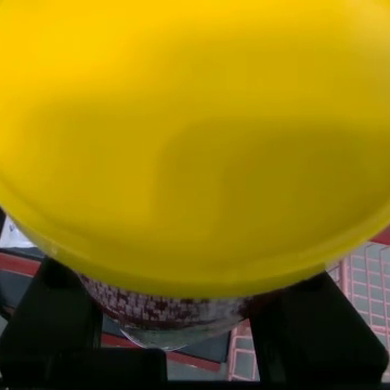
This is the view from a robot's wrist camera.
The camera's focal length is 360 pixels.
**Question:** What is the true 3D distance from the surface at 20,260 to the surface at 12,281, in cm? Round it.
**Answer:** 42 centimeters

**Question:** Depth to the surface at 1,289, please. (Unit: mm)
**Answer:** 965 millimeters

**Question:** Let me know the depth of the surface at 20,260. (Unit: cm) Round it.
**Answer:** 63 centimeters

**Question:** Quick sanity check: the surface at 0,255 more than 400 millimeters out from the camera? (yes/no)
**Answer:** yes

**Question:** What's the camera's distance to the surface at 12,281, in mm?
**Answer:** 976 millimeters

